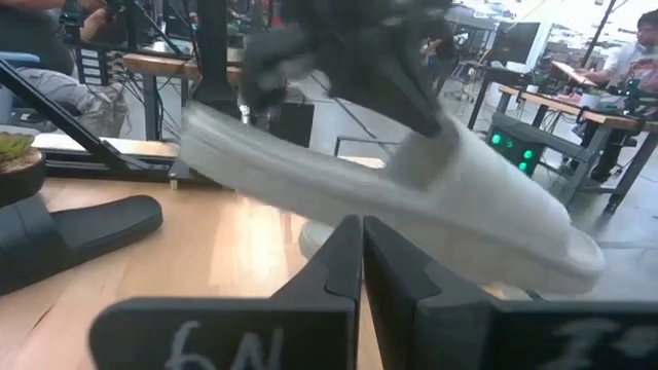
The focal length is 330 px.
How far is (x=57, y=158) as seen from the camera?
547 mm

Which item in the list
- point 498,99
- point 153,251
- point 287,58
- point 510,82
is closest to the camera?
point 287,58

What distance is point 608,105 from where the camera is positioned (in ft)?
9.198

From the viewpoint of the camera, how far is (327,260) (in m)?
0.075

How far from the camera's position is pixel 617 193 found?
300.1cm

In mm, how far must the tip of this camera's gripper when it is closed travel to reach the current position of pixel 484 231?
142

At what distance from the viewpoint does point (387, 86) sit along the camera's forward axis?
21.6 centimetres

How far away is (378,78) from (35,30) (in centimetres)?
202.4

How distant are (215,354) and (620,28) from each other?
185.76 inches

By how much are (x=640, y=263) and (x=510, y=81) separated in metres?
2.046

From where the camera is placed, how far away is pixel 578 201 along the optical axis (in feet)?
10.140

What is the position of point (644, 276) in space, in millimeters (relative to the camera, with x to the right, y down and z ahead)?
(2009, 604, 2091)

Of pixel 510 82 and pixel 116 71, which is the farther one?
pixel 510 82

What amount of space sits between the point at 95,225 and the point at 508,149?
348.9cm

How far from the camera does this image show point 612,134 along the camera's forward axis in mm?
2838

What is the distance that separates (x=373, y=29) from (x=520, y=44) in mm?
4059

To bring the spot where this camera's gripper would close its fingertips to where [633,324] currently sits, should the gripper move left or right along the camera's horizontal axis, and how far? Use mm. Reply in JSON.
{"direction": "right", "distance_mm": 21}

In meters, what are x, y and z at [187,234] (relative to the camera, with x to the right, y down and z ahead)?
(-0.195, 0.072, 0.455)

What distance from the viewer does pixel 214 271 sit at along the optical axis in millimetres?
399

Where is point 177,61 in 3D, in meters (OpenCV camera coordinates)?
(-0.754, -0.603, 1.637)

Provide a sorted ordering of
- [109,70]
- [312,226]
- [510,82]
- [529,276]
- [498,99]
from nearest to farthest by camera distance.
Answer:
[529,276] < [312,226] < [109,70] < [510,82] < [498,99]

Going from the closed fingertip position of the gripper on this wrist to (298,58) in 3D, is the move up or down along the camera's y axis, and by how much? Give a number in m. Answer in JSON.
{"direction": "up", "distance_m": 0.096}

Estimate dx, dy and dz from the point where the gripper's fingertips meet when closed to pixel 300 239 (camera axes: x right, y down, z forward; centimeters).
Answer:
(-4.1, 4.4, 25.3)

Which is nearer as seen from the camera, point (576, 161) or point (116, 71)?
point (116, 71)

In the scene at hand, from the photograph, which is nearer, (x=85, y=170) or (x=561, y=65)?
(x=85, y=170)

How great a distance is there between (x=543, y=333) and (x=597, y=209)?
3.826m

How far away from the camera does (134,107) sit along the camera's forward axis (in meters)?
1.861
